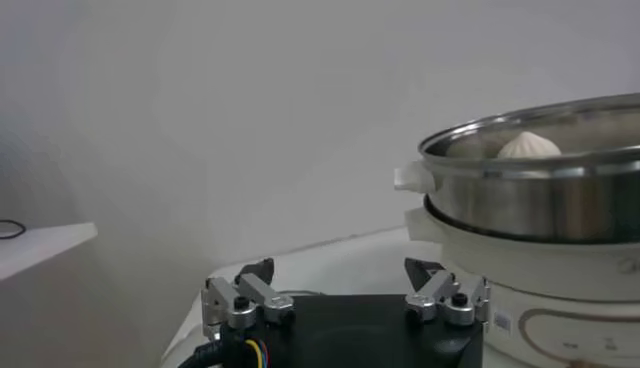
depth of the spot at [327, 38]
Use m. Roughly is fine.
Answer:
0.63m.
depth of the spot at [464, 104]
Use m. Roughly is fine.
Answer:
0.66m.
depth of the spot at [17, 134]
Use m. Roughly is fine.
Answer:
0.65m.
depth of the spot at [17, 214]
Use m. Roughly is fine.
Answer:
0.69m.
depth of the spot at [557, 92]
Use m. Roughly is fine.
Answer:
0.66m.
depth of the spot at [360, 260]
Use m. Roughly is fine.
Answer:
0.62m.
